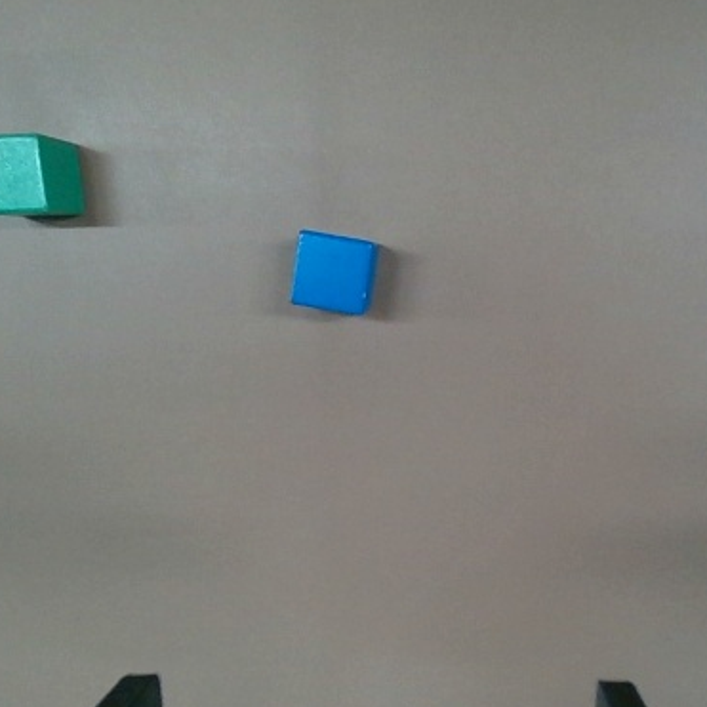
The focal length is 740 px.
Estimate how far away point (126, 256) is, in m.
0.540
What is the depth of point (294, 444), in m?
0.567
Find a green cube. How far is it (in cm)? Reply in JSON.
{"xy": [25, 174], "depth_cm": 47.8}
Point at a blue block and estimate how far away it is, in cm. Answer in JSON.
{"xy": [336, 265], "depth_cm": 48.2}
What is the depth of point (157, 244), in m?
0.537
